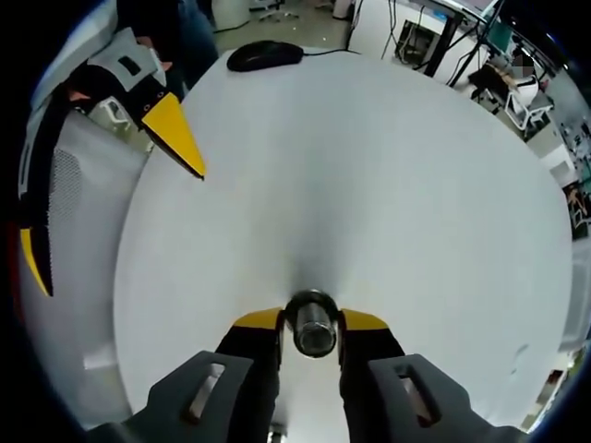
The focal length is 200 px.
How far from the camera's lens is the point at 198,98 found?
0.649 feet

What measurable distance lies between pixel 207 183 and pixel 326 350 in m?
0.166

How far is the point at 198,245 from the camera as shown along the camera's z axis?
0.151m

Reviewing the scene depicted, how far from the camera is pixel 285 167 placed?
0.546 ft

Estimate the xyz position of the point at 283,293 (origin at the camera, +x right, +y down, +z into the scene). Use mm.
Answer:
(-16, 52, 142)

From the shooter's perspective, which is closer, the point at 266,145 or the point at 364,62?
the point at 266,145

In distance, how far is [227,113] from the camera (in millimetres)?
186

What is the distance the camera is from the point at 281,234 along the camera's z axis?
0.152 m

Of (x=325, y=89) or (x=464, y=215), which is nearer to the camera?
(x=464, y=215)

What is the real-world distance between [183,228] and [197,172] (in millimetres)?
93

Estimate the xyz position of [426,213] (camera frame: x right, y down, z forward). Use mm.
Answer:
(113, -11, 156)

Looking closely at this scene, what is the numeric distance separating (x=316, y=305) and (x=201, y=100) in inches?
10.79

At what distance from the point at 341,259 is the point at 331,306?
38mm

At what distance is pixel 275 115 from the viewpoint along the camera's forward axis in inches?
7.18

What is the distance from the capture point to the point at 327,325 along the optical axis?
0.255 ft

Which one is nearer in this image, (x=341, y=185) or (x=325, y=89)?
(x=341, y=185)

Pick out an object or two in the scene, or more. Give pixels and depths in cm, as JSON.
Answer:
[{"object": "bolt", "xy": [314, 335], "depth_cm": 7.5}]

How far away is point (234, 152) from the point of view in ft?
0.564
